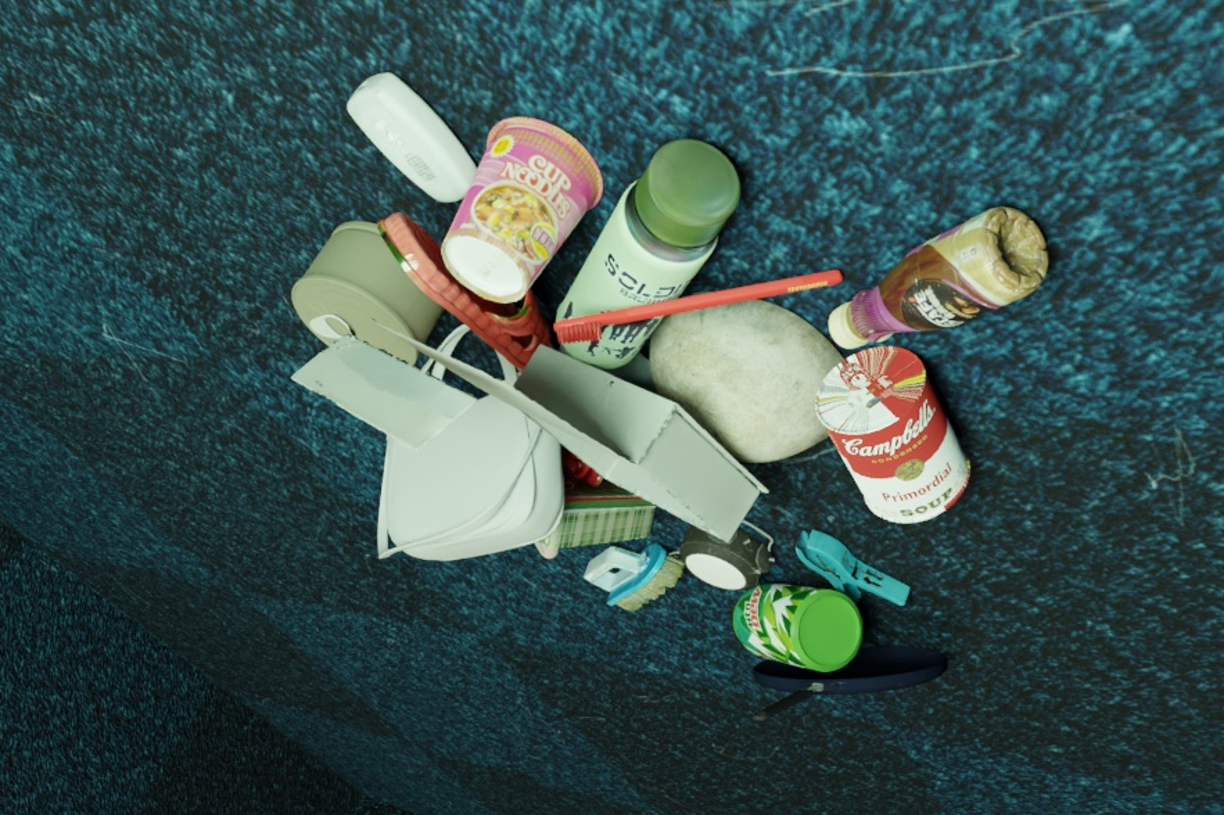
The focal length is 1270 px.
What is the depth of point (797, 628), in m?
1.29
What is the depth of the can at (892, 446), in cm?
99.2
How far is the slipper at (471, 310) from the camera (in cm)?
104.1
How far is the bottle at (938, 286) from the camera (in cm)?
85.9
